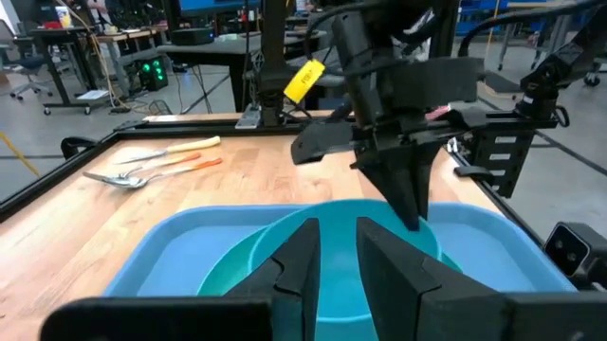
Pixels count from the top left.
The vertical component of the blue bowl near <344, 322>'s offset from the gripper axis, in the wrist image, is 9.1 cm down.
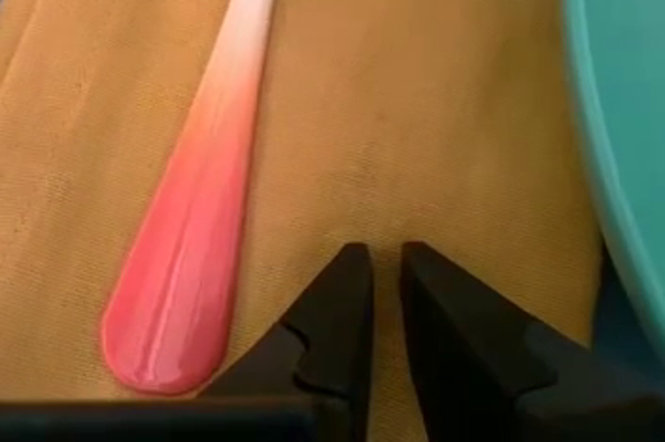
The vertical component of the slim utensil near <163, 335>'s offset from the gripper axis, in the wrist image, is 0.5 cm down.
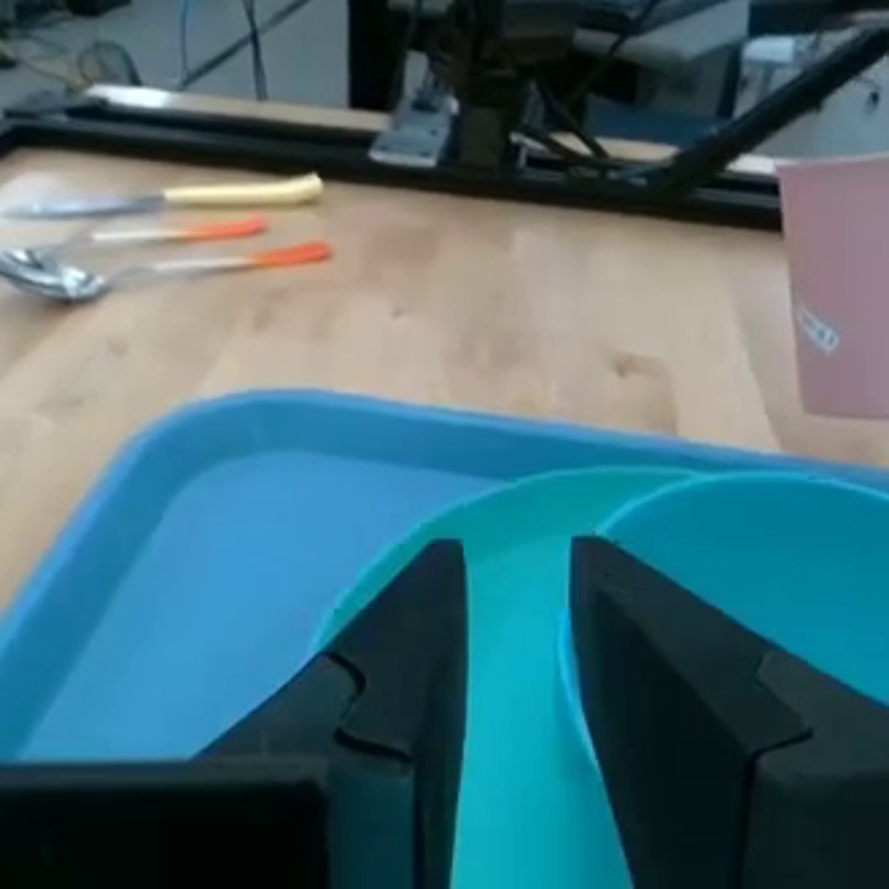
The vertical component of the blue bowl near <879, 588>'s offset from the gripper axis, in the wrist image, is 8.1 cm down.
